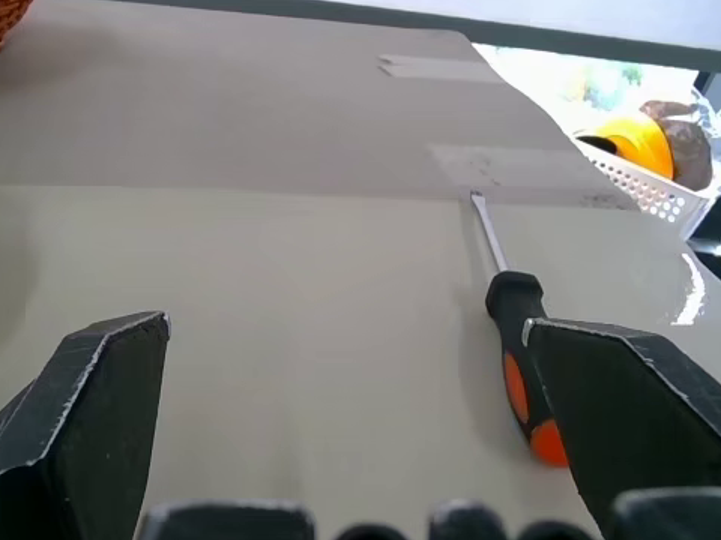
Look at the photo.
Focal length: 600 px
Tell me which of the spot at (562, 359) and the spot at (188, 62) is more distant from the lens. The spot at (188, 62)
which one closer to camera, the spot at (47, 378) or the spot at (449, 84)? The spot at (47, 378)
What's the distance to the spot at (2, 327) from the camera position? 18.1 centimetres
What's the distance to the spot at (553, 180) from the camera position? 37.3 centimetres
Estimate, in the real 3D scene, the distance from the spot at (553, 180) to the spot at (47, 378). 35.0 centimetres
